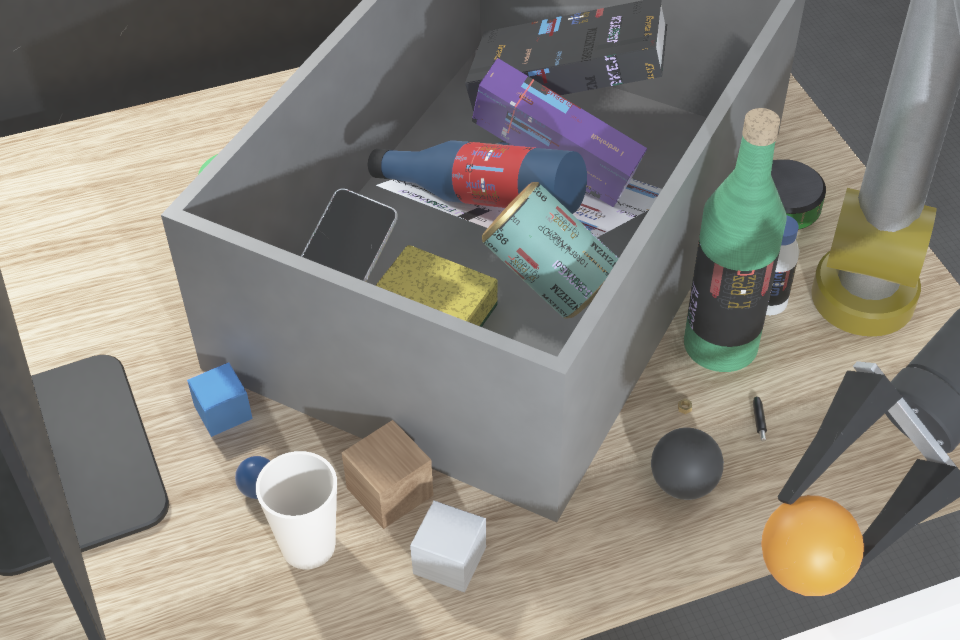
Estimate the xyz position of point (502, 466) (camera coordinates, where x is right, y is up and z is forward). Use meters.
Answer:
(0.020, -0.133, 1.279)

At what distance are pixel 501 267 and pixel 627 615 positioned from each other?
0.42m

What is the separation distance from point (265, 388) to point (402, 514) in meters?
0.20

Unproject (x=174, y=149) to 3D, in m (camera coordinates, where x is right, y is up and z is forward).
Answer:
(-0.356, 0.199, 1.641)

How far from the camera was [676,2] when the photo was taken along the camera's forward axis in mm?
1568

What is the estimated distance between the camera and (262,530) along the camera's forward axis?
1300 millimetres

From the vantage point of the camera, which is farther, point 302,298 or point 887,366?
point 887,366

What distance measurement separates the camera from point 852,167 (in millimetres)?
1608

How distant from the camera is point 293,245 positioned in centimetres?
148.6

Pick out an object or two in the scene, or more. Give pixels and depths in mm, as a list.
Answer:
- plug [759,418]: 1366 mm
- bottle [737,255]: 1288 mm

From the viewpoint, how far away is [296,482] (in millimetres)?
1258

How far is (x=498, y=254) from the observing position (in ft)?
4.15

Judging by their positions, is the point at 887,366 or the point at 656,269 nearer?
the point at 656,269

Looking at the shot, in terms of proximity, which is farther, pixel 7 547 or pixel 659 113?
pixel 659 113

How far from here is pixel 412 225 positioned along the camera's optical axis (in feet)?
5.09

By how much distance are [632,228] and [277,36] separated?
0.54 m

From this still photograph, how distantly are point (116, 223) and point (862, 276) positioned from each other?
0.80 metres

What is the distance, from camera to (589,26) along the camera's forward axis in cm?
149.8
